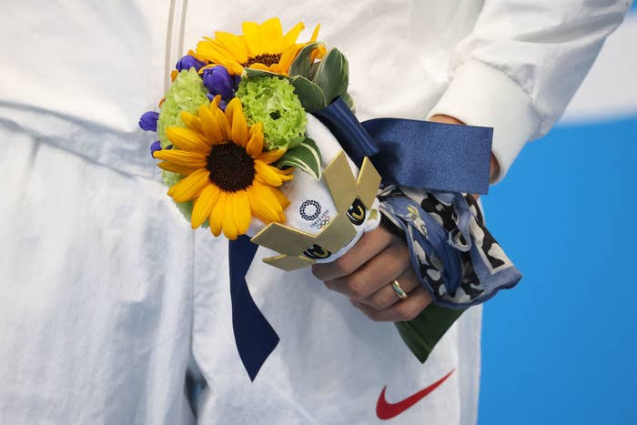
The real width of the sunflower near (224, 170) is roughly 93 mm.
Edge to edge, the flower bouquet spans 148 mm.
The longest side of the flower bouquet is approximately 264 mm.
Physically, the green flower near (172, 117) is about 96 mm in length.
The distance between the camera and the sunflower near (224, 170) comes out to 664 mm.
